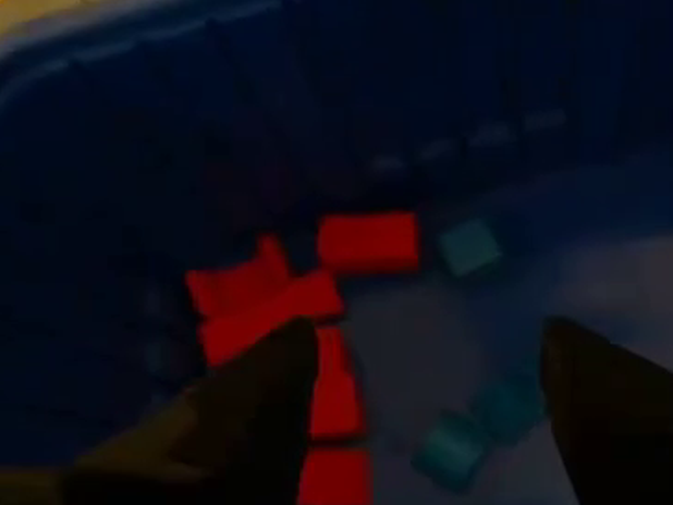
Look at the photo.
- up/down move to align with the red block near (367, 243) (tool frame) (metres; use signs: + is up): -0.07
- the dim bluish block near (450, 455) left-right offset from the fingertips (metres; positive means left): -0.03
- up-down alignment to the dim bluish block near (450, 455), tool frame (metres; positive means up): -0.17
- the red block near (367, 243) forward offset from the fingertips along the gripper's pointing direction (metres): 0.23
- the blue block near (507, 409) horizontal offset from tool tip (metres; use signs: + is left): -0.06
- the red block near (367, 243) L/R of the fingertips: left
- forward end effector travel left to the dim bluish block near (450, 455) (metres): 0.17
